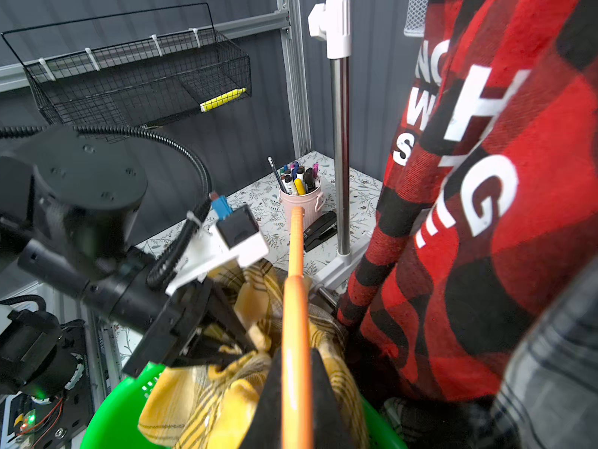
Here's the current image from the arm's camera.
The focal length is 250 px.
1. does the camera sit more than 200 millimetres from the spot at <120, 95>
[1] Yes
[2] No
[1] Yes
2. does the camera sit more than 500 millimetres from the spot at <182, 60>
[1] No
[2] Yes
[2] Yes
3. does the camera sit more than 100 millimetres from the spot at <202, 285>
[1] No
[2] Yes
[2] Yes
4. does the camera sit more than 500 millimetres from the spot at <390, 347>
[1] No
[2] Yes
[1] No
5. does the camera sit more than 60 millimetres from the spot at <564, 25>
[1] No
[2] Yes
[2] Yes
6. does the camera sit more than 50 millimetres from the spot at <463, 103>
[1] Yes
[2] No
[1] Yes
